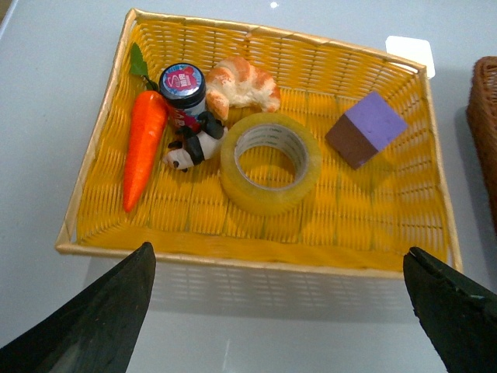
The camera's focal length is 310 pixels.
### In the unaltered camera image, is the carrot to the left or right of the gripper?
left

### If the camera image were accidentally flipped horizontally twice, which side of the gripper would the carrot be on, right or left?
left

